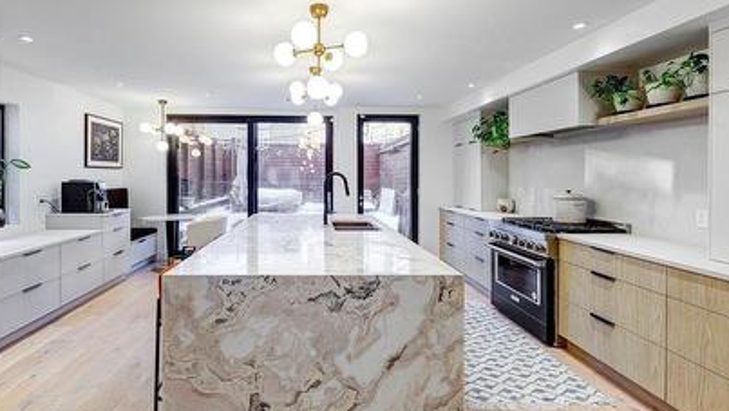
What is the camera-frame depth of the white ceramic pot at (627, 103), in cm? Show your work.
Opposite edges: (612, 101), (642, 101)
Actual size across the view: about 21.9 cm
Apparent size = 642 - 612 = 30 px
Focal length: about 450 px
Distance = focal length * actual size / apparent size = 450 * 21.9 / 30 = 328.5 cm
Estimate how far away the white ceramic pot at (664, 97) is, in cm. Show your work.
Opposite edges: (645, 96), (679, 93)
Actual size across the view: about 22.4 cm
Apparent size = sqrt((679 - 645)^2 + (96 - 93)^2) = 34 px
Distance = focal length * actual size / apparent size = 450 * 22.4 / 34 = 296.5 cm
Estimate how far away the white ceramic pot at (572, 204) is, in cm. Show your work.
Opposite edges: (551, 206), (589, 206)
Actual size across the view: about 32.6 cm
Apparent size = 589 - 551 = 38 px
Distance = focal length * actual size / apparent size = 450 * 32.6 / 38 = 386.1 cm
